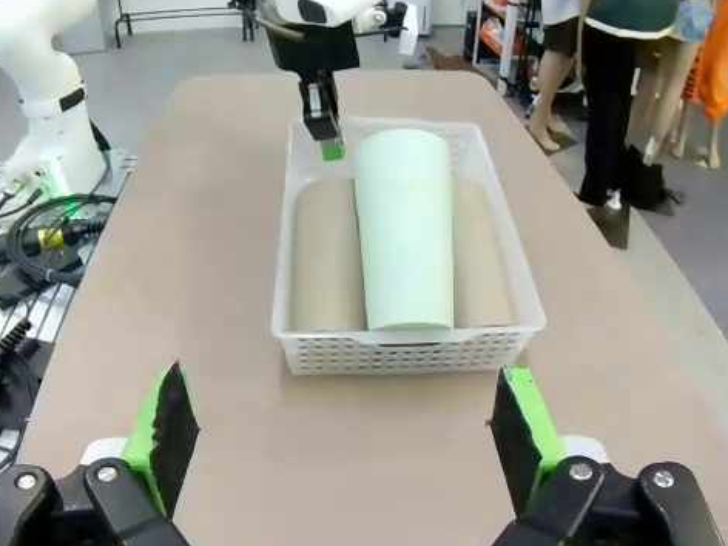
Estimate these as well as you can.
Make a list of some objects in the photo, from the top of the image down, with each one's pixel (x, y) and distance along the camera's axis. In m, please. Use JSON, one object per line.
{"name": "light green cylinder", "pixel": [403, 178], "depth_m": 0.431}
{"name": "white plastic basket", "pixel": [485, 349], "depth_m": 0.429}

